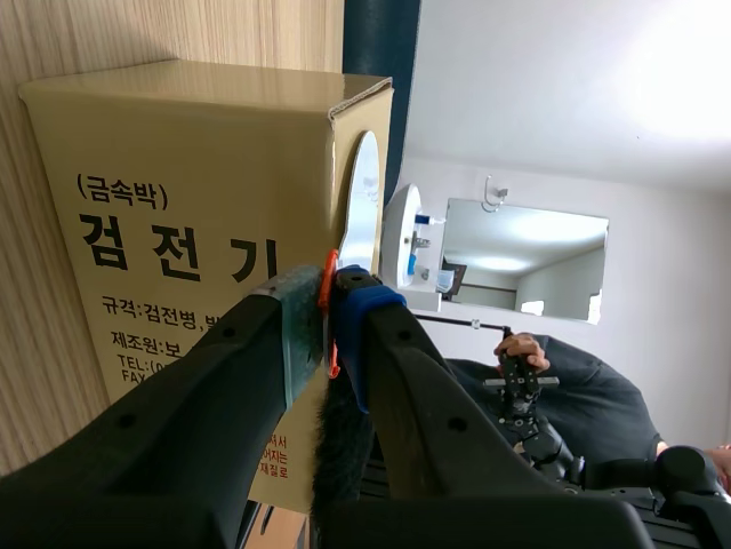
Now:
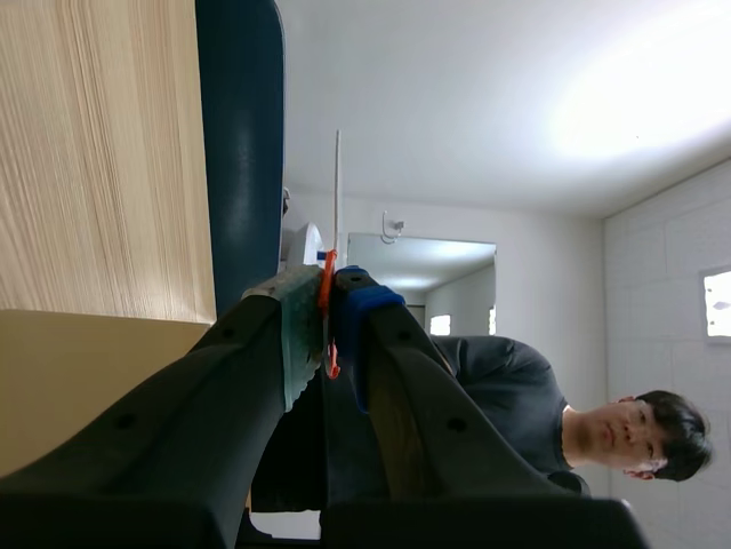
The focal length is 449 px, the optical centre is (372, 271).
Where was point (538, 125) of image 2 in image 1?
[681, 79]
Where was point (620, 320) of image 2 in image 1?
out of view
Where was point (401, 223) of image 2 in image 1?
[505, 191]
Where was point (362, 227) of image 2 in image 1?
[463, 193]
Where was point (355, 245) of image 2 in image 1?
[454, 212]
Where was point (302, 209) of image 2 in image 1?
[403, 172]
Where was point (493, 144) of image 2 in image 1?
[622, 104]
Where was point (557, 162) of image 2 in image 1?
[697, 128]
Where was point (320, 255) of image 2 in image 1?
[418, 218]
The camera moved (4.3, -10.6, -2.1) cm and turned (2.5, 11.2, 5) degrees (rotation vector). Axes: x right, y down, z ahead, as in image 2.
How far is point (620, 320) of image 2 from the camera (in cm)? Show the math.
Match in image 1: out of view, so can't triangulate
Estimated depth ≈ 268.6 cm
